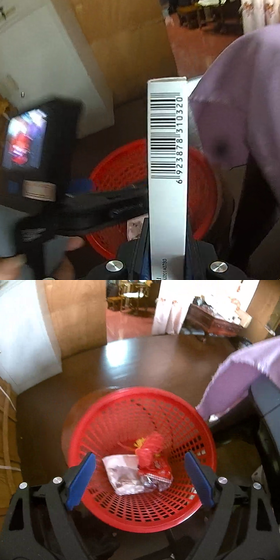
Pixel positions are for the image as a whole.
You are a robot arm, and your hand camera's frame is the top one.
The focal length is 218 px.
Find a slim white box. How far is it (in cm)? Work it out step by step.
Pixel: (168, 177)
Edge pixels: (148, 197), (187, 197)
Apparent size = 187 − 148 = 39 px
Actual size ≈ 1.5 cm
Depth = focal length × actual size / apparent size = 218 × 1.5 / 39 = 8.4 cm
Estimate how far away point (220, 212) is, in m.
0.296
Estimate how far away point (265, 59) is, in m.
0.124
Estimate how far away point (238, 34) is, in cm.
206.7
